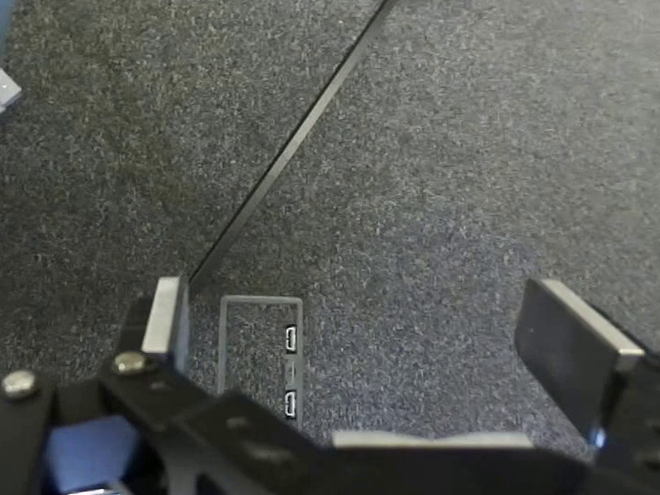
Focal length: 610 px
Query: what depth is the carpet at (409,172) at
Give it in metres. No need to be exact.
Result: roughly 1.7 meters
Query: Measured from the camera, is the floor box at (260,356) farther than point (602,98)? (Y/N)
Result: N
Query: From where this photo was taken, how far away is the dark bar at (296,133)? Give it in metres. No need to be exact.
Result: roughly 1.5 meters
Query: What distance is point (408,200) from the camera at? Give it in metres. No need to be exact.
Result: roughly 1.6 meters
